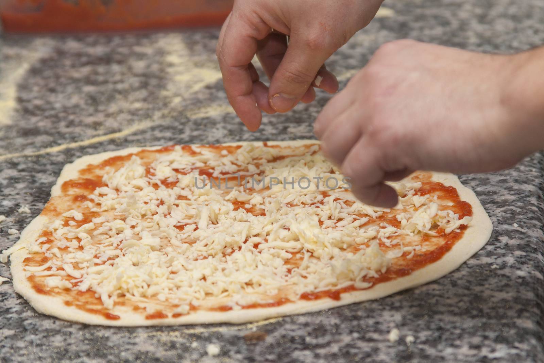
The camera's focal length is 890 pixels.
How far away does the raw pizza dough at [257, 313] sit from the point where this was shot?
about 56.1 centimeters
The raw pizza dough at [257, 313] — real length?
about 31.0 centimeters
